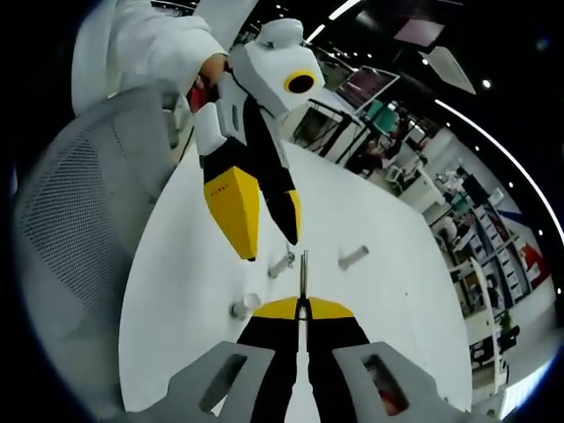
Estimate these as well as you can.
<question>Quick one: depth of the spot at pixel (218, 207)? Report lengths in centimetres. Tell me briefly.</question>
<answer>Roughly 8.8 cm.</answer>
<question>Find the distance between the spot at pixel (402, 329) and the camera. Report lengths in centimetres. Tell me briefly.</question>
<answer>Estimated at 32.4 cm.</answer>
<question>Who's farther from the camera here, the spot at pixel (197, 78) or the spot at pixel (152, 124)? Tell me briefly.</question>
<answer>The spot at pixel (152, 124), I'd say.</answer>
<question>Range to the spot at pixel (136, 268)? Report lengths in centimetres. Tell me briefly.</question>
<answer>The depth is 17.2 cm.</answer>
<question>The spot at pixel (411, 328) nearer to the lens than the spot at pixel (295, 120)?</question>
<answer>Yes.</answer>
